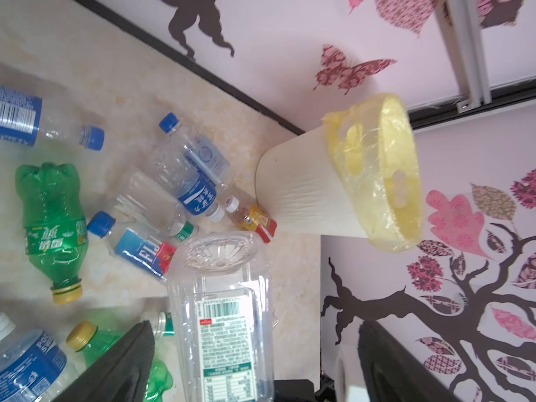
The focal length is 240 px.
- If the yellow cap @ (83, 330) were knocked straight sideways toward the farther of the photo's left and right edges, which edge would it head for, right or left?
[A] right [B] left
- A
- In a 1x2 grid whose cells are indexed by increasing x, which cell contains the yellow cap @ (83, 330), column 0 or column 1?
[A] column 0 [B] column 1
- A
